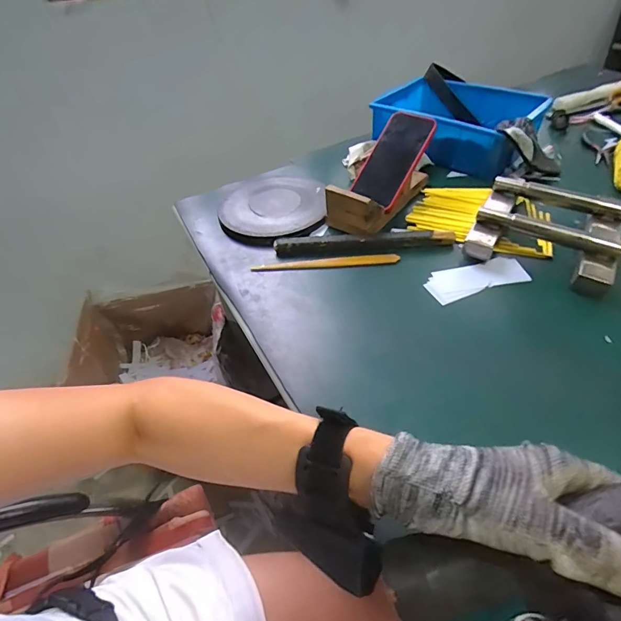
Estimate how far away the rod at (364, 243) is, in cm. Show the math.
Opposite edges: (273, 249), (455, 238)
True span ~ 27.2 cm
Span in pixels = sqrt((455 - 273)**2 + (249 - 238)**2) = 182 px
Focal length ~ 400 px
Distance from the camera = focal length * true span / span in pixels = 400 * 27.2 / 182 = 59.8 cm
